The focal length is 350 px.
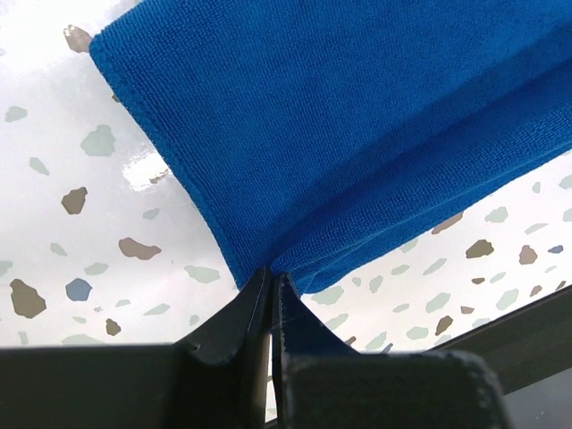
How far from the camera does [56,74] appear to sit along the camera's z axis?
0.126m

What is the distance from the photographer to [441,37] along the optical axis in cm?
13.6

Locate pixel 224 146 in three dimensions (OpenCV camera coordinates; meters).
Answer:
(-0.028, -0.029, 0.143)

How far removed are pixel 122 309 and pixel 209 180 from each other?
0.323ft

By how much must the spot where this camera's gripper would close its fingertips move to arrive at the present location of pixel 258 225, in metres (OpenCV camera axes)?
(-0.007, -0.021, 0.011)

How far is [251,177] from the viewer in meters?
0.151

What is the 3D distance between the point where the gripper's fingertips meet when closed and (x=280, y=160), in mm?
49

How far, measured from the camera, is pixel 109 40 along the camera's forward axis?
4.56 inches

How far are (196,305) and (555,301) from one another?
263mm

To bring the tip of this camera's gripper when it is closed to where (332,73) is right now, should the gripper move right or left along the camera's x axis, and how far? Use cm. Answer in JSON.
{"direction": "right", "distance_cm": 2.4}

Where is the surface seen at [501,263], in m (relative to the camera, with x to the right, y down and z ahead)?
(0.139, 0.030, 0.229)

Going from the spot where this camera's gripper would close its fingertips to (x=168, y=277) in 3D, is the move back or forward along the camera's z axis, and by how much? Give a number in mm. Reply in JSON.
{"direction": "forward", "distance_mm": 36}

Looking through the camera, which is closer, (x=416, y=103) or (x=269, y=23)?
(x=269, y=23)

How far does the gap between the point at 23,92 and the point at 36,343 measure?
140mm

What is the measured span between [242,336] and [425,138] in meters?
0.122

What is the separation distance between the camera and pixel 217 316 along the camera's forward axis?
92 millimetres

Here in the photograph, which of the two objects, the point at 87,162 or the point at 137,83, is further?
the point at 87,162

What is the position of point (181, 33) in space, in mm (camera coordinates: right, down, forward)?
(-38, -64, 121)

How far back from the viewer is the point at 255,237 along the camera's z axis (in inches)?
6.32

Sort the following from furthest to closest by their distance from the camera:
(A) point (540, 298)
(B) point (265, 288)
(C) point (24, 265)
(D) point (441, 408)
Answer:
(A) point (540, 298)
(C) point (24, 265)
(B) point (265, 288)
(D) point (441, 408)

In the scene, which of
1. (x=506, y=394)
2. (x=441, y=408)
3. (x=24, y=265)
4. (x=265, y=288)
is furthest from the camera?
(x=506, y=394)

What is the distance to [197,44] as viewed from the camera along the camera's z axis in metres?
0.124

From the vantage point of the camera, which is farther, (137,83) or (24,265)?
(24,265)

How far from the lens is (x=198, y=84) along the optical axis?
5.14 inches

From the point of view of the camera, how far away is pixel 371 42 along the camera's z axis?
0.133 meters

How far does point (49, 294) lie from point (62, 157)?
79 mm

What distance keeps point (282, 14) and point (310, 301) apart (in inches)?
6.07
